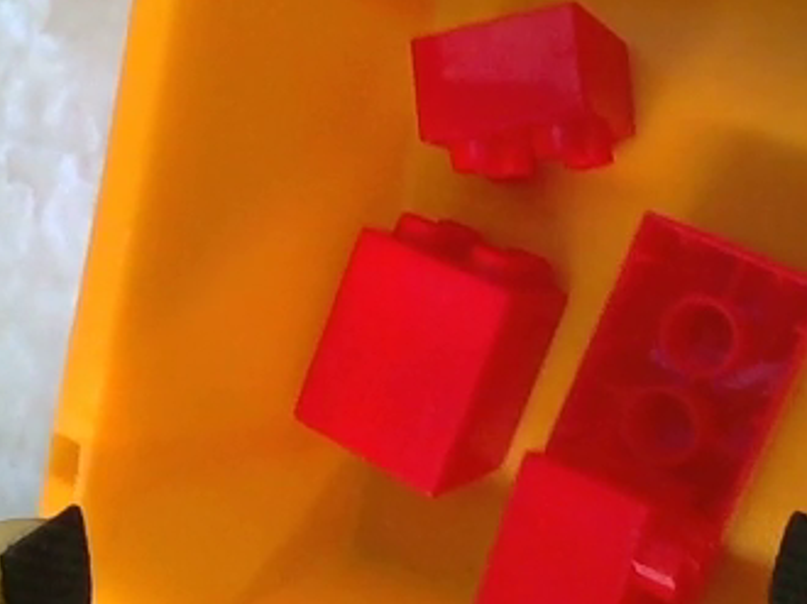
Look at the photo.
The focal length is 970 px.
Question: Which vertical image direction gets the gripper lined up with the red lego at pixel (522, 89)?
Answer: Up

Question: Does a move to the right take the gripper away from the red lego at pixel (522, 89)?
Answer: Nope

